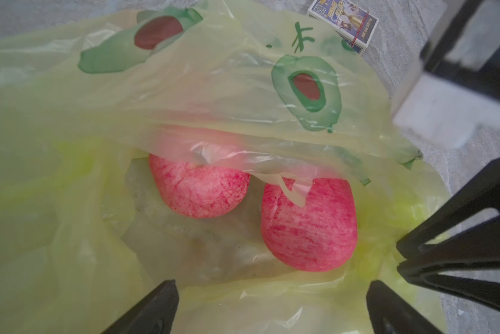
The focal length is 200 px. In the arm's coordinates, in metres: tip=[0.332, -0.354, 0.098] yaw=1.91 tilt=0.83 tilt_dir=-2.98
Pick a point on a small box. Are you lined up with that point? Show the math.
Small box: at (342, 25)
Going straight down, the gripper lands at: (255, 269)
Gap right in the image ≈ 0.104 m
Gap up in the image ≈ 0.274 m
Image right, in the arm's axes = (cos(yaw), sin(yaw)) = (cos(1.91), sin(1.91)) = (-0.333, 0.943)
Image up, in the arm's axes = (-sin(yaw), cos(yaw)) = (-0.943, -0.333)
Move = gap right × image right + gap up × image up = 0.104 × (-0.333, 0.943) + 0.274 × (-0.943, -0.333) = (-0.293, 0.007) m
New position = tip + move = (0.332, -0.354) + (-0.293, 0.007) = (0.039, -0.347) m
Distance to move = √((-0.293)² + 0.007²) = 0.293 m
Lined up (within 0.02 m)? 0.293 ≥ 0.02, so no
